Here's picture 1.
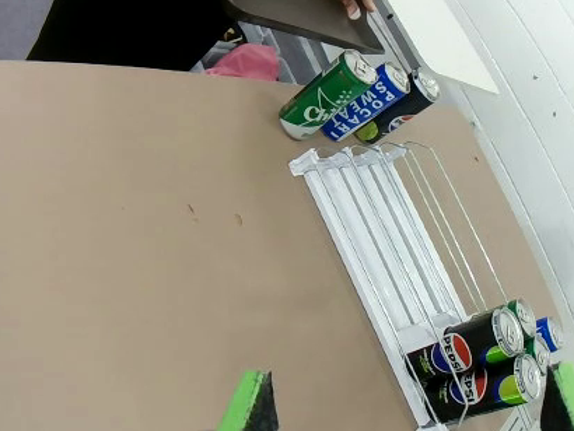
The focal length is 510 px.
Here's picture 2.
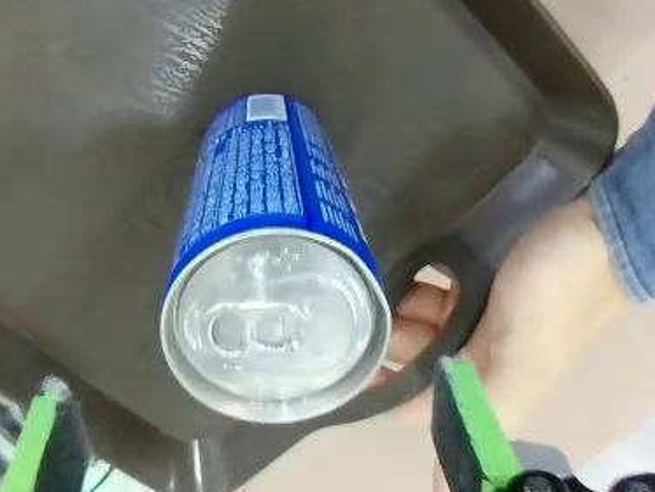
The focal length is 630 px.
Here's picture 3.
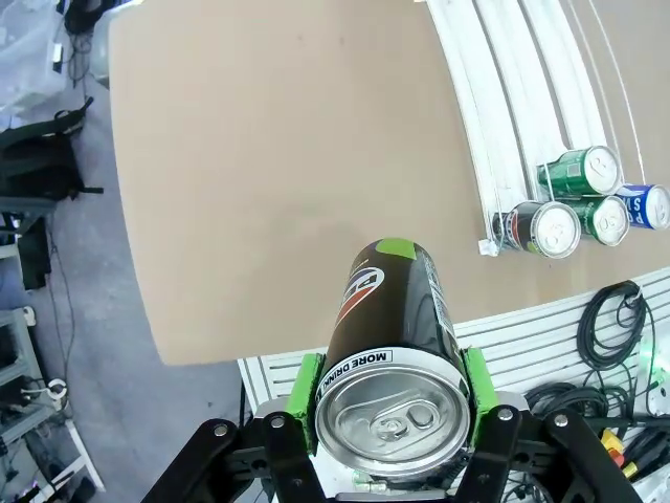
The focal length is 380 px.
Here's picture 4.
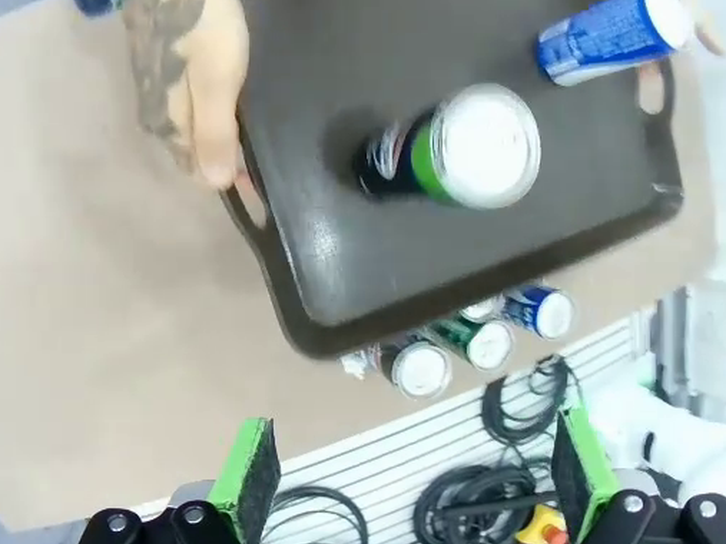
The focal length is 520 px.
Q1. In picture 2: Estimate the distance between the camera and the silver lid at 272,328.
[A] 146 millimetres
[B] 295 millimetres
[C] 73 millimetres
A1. [A] 146 millimetres

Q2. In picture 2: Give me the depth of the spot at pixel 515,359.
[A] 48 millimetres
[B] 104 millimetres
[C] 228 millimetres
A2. [C] 228 millimetres

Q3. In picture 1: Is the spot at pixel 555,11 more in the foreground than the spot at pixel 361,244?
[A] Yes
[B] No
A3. [B] No

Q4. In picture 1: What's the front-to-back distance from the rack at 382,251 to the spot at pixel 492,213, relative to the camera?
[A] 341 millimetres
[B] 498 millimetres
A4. [A] 341 millimetres

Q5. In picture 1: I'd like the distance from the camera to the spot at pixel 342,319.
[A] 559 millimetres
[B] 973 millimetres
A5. [A] 559 millimetres

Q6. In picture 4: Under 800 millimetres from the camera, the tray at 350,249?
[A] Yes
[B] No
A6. [A] Yes

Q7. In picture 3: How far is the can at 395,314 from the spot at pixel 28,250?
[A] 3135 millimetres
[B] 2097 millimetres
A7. [B] 2097 millimetres

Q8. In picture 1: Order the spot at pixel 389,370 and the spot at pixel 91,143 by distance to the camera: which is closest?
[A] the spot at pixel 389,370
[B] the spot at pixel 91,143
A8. [B] the spot at pixel 91,143

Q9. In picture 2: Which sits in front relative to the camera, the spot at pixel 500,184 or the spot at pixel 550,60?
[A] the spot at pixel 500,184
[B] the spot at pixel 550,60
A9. [B] the spot at pixel 550,60

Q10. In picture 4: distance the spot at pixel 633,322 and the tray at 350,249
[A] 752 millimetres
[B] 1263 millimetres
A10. [A] 752 millimetres

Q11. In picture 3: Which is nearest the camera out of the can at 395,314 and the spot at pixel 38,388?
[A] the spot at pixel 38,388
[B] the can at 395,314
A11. [B] the can at 395,314

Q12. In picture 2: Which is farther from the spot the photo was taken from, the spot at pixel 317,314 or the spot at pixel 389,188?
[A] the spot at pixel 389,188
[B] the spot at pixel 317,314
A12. [A] the spot at pixel 389,188

